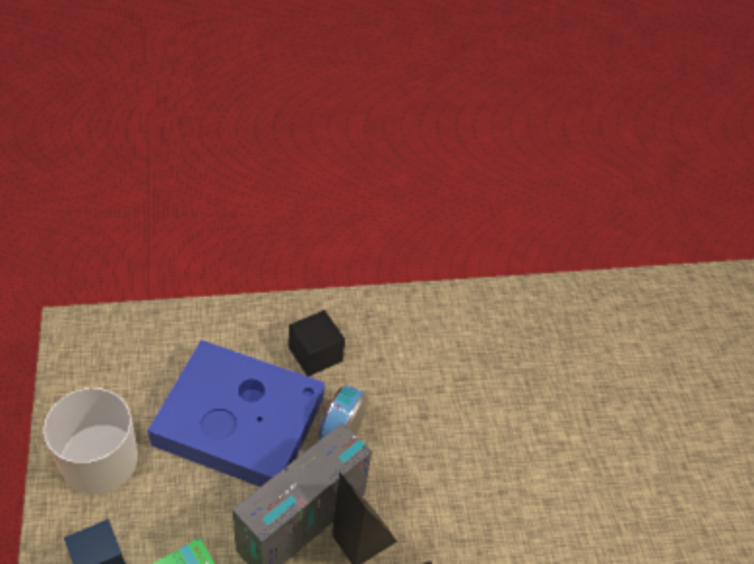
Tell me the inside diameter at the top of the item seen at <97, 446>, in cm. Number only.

10.3

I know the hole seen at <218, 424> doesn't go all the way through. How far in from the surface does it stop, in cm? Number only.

0.5

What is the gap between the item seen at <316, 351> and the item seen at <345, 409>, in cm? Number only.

6.6

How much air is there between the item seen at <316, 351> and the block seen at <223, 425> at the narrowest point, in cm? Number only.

2.3

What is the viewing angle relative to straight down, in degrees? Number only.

40

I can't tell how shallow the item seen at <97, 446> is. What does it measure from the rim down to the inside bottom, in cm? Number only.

8.5

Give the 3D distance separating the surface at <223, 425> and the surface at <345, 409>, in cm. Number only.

16.4

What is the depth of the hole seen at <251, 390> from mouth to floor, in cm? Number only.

2.6

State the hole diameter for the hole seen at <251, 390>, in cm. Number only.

3.6

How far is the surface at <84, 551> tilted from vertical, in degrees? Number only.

90

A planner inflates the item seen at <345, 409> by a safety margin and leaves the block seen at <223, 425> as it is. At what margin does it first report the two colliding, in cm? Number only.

2.2

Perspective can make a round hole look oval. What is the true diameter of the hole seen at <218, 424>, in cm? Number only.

4.7

